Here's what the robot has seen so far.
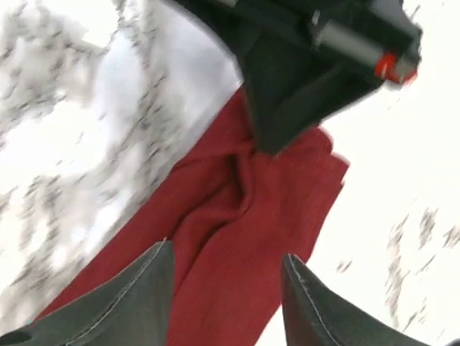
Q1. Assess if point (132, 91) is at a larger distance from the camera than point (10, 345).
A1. Yes

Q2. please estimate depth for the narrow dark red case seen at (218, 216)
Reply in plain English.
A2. I'd estimate 0.224 meters.

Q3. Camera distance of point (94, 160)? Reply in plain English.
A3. Its depth is about 0.226 meters.

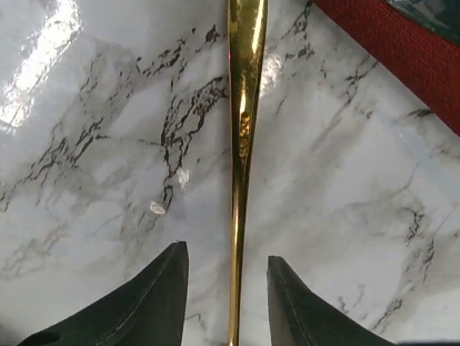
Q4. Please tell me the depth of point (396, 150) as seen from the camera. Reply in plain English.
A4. About 0.158 meters from the camera.

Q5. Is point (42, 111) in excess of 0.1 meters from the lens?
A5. Yes

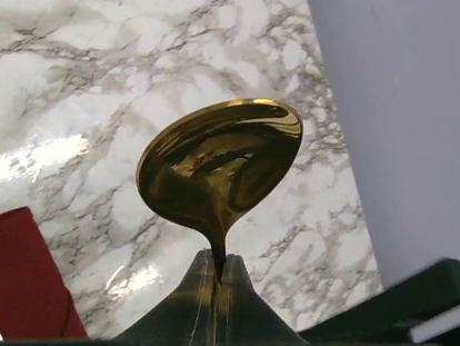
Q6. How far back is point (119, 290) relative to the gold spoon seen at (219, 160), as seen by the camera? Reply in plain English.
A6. About 0.285 meters.

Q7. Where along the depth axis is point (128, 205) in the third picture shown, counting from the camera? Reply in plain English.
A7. The camera is 0.423 meters from point (128, 205) in the third picture shown.

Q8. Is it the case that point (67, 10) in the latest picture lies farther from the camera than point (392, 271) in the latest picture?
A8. No

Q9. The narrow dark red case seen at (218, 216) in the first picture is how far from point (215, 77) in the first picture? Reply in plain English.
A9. That's roughly 0.085 meters.

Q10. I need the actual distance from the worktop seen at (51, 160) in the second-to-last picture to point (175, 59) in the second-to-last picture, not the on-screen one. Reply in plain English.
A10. It comes to 0.052 meters.

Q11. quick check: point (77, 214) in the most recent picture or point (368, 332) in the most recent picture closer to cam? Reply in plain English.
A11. Point (368, 332) in the most recent picture is closer.

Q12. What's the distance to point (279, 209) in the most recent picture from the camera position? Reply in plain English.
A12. The camera is 0.573 meters from point (279, 209) in the most recent picture.

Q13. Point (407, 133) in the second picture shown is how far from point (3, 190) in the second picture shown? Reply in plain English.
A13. ~0.140 meters

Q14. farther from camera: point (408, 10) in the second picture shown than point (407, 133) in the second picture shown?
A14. No

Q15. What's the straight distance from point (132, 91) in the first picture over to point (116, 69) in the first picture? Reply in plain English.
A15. Around 0.014 meters, point to point.

